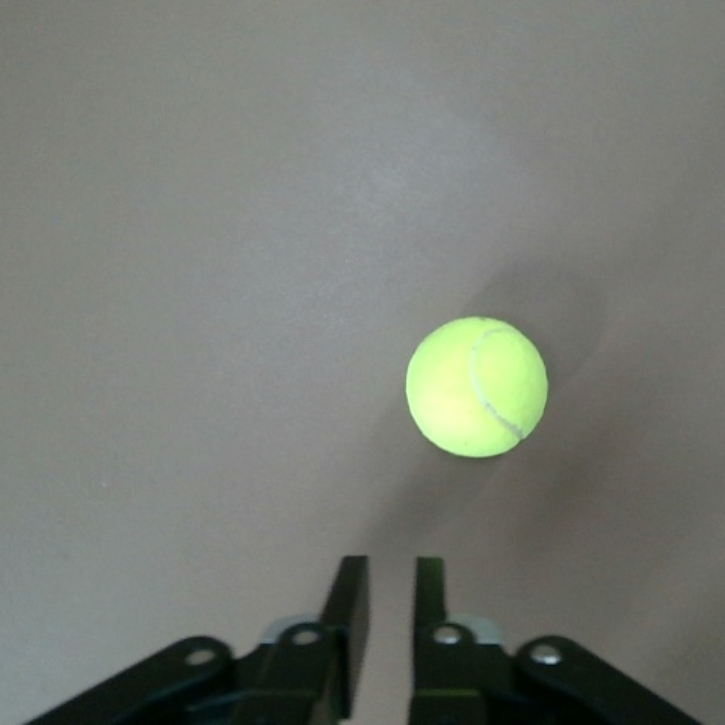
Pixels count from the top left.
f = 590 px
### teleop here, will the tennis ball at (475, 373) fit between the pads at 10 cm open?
yes

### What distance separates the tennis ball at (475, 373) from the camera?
roughly 25 cm

